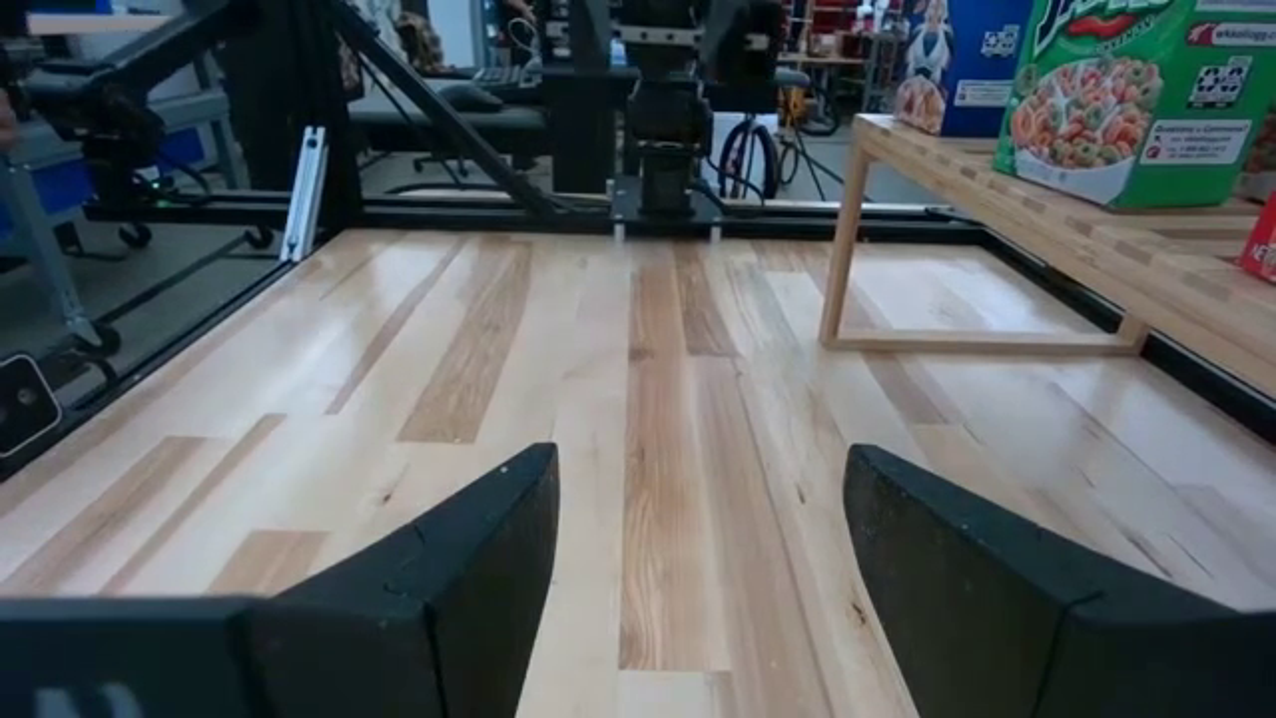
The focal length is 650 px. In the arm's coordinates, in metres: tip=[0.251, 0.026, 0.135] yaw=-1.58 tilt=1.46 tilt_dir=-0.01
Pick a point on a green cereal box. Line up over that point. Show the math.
Green cereal box: pixel (1145, 78)
Spot straight below the gripper: below the picture
Gap right in the picture ≈ 0.149 m
Gap up in the picture ≈ 0.138 m
Picture right, in the arm's axes = (cos(yaw), sin(yaw)) = (cos(-1.58), sin(-1.58)) = (-0.009, -1.000)
Picture up, in the arm's axes = (-sin(yaw), cos(yaw)) = (1.000, -0.009)
Move = gap right · picture right + gap up · picture up = 0.149 · (-0.009, -1.000) + 0.138 · (1.000, -0.009) = (0.137, -0.150) m
New position = tip + move = (0.251, 0.026) + (0.137, -0.150) = (0.388, -0.124) m
Distance to move = √(0.137² + (-0.150)²) = 0.203 m
Lined up before moving (within 0.02 m)? 0.203 ≥ 0.02, so no
